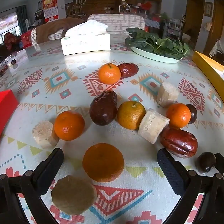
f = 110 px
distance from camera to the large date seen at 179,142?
around 4 inches
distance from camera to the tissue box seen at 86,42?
around 10 inches
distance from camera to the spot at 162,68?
around 9 inches
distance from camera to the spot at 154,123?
around 4 inches
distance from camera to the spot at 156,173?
around 4 inches
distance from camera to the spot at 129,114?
around 4 inches
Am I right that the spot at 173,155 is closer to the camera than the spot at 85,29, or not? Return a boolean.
true
